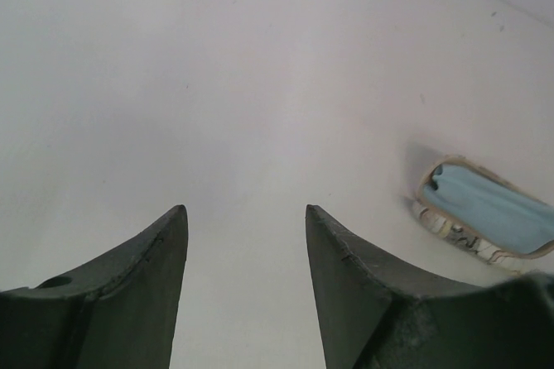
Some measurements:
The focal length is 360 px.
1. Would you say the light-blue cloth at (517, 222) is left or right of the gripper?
Right.
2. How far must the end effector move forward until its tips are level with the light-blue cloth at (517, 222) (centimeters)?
10.1 cm.
